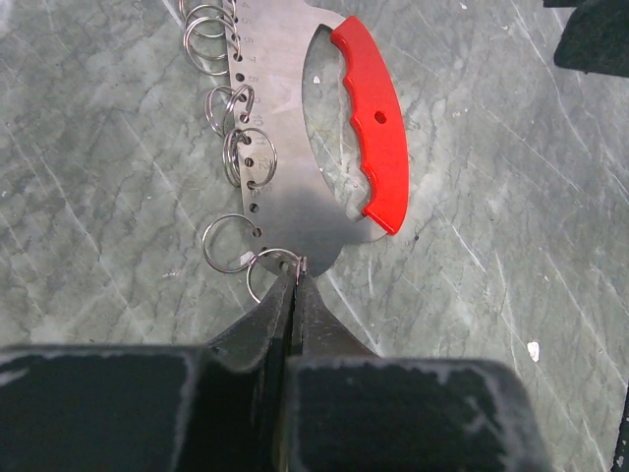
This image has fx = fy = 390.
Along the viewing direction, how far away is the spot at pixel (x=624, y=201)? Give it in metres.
0.267 metres
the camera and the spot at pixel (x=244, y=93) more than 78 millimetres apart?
yes
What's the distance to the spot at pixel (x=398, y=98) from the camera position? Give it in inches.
8.2 inches
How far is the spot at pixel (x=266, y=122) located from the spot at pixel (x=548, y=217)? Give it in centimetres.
17.9 centimetres
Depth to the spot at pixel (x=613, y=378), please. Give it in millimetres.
222 millimetres
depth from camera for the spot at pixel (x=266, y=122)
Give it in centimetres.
17.4 centimetres
